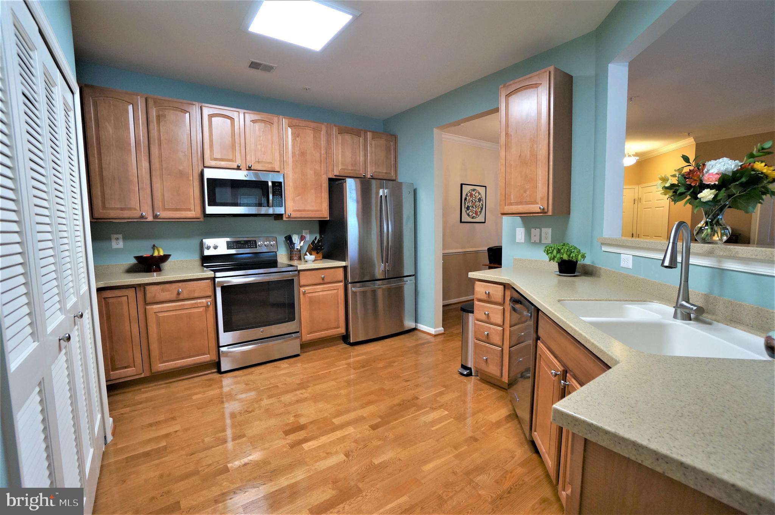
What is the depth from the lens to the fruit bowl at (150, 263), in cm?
305.6
